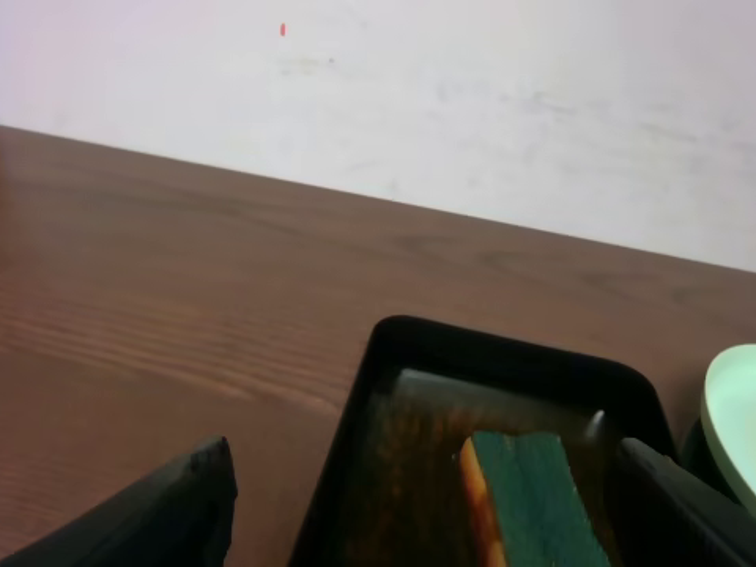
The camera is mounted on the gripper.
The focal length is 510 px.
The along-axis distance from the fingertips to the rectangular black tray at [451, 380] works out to 0.22 m.
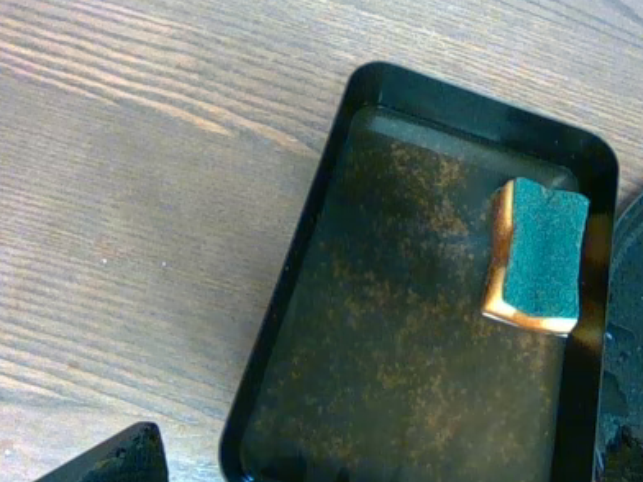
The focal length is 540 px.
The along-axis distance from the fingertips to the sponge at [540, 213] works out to 0.25 m.
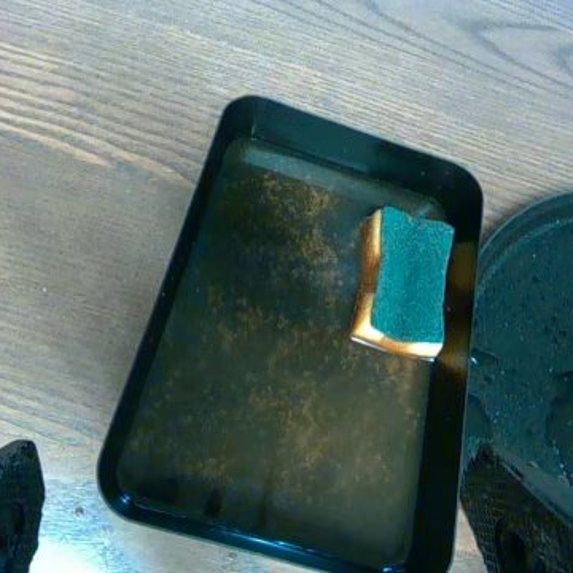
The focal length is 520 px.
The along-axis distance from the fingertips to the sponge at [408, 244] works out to 0.25 m.
